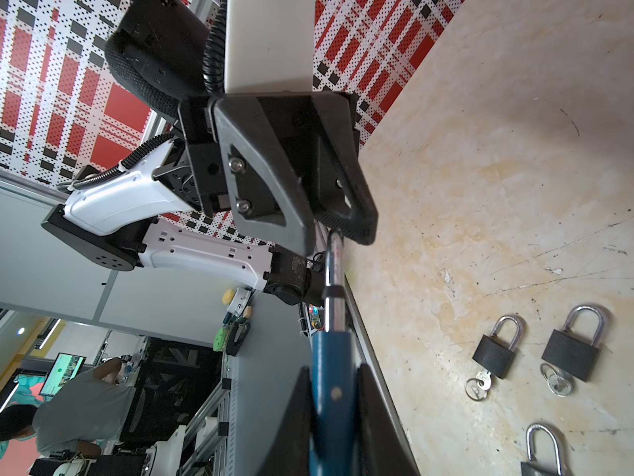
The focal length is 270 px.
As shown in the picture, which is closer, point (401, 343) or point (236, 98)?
point (236, 98)

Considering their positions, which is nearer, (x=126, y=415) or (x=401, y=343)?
(x=401, y=343)

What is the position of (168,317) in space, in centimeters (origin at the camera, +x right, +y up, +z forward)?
(-50.3, -25.2, 94.0)

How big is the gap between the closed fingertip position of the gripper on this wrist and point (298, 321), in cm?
53.6

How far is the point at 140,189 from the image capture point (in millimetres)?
295

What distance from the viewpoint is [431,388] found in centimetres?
31.9

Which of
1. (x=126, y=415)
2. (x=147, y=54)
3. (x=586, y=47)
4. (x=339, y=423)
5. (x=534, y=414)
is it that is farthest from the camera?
(x=126, y=415)

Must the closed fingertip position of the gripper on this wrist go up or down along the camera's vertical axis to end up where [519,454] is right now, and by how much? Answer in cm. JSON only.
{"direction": "down", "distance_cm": 13.4}

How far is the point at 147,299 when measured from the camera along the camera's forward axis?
0.89 metres

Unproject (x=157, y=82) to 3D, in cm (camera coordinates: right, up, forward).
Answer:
(-10.8, 9.9, 18.5)

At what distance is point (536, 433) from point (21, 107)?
0.94 metres

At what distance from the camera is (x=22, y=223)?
0.67m

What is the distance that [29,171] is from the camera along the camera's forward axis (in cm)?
61.7

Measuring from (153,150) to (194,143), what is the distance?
8.37 inches

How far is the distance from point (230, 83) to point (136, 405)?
218.6cm

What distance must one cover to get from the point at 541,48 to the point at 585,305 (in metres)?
0.34

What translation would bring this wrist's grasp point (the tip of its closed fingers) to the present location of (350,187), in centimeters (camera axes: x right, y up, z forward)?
(1.0, 6.8, 1.2)

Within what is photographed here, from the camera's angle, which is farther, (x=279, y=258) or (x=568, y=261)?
(x=279, y=258)

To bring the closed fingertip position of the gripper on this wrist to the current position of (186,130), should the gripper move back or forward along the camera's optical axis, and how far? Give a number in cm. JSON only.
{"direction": "forward", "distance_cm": 4.4}

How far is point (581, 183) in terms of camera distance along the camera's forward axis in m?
0.26

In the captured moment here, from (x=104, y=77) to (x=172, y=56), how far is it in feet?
1.76

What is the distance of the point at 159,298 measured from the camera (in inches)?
35.17

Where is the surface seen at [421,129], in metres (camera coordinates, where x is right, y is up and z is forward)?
(0.204, 0.197, 0.504)

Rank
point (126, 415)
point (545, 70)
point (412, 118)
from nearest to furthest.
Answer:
point (545, 70) → point (412, 118) → point (126, 415)

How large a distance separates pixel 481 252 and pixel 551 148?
0.14 meters

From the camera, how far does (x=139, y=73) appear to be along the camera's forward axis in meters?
0.18

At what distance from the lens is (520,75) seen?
364mm
